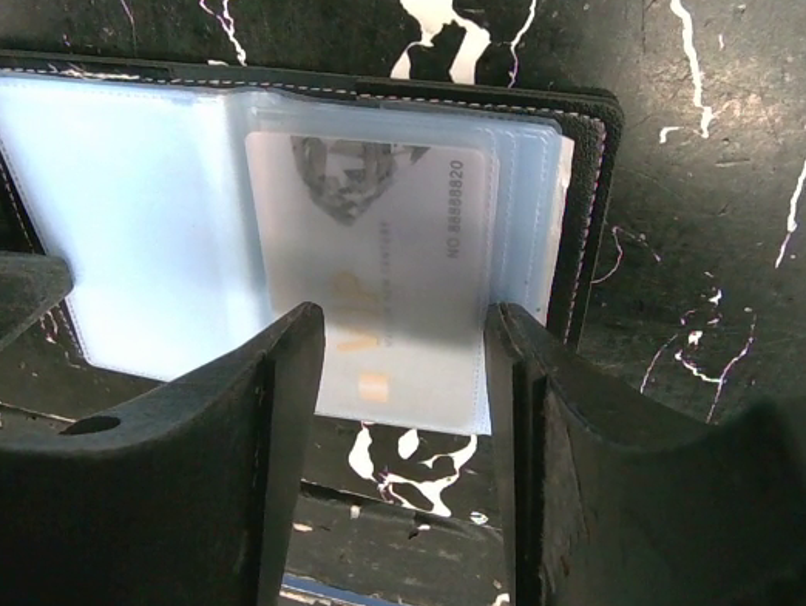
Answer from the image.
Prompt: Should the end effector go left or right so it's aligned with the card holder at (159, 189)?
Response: Left.

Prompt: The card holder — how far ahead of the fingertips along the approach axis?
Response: Roughly 2.5 cm.

